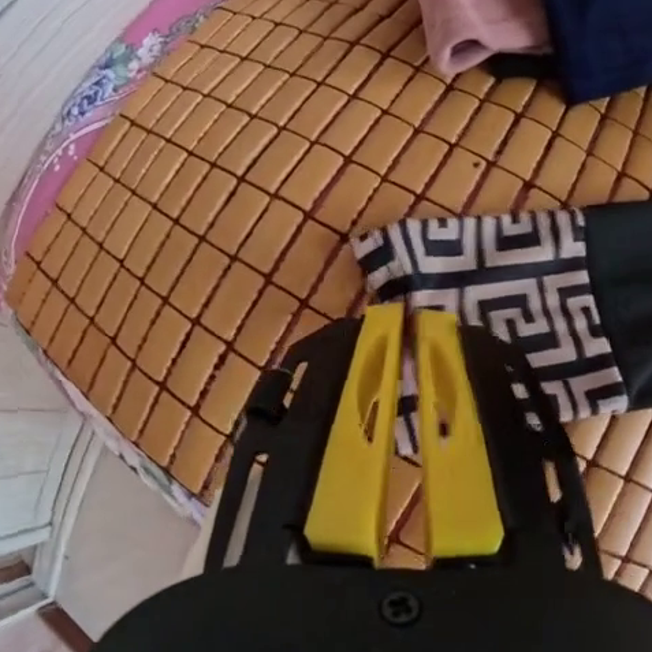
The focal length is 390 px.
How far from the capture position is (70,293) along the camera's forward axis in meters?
0.290

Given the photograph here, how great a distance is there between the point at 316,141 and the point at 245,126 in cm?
6.3

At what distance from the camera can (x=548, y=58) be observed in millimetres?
226

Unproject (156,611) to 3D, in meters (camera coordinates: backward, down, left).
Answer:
(-0.050, 0.045, 0.030)

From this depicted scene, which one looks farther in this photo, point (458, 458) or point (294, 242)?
point (294, 242)

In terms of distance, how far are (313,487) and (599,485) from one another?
0.221m

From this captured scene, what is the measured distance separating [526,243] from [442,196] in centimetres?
6.4

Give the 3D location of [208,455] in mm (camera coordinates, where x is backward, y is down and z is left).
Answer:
(-247, 85, 80)

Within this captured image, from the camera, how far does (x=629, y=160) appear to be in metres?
0.211

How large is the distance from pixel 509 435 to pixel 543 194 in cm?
21.5

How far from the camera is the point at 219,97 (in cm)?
28.9

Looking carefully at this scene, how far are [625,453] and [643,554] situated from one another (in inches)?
3.13

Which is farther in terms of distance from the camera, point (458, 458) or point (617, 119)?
point (617, 119)

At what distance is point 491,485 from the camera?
0.216 ft

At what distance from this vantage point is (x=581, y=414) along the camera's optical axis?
19.6 centimetres

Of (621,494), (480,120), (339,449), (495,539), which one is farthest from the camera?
(480,120)

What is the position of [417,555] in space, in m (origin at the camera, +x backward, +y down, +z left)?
(-0.211, 0.143, -0.050)

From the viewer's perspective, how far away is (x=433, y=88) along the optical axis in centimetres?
25.1

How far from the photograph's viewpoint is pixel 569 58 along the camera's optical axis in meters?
0.200

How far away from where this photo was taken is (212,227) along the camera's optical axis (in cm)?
26.8

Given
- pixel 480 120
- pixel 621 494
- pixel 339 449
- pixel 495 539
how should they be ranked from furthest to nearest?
pixel 480 120
pixel 621 494
pixel 339 449
pixel 495 539

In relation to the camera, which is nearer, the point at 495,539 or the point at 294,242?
the point at 495,539

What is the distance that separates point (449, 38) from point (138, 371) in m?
0.312
